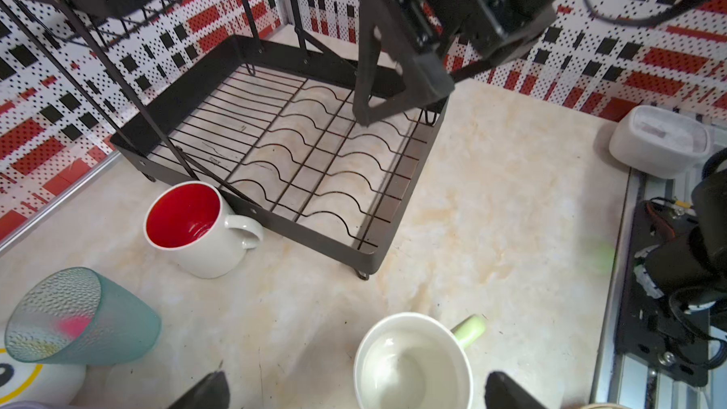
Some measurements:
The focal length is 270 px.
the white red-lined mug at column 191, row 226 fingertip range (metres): 0.328
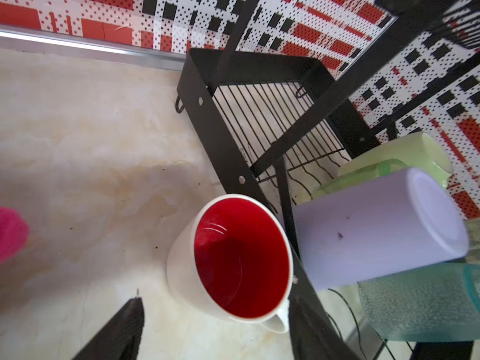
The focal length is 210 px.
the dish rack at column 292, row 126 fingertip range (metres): 0.127
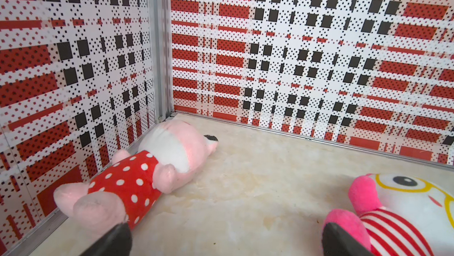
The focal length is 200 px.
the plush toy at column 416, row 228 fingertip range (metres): 0.223
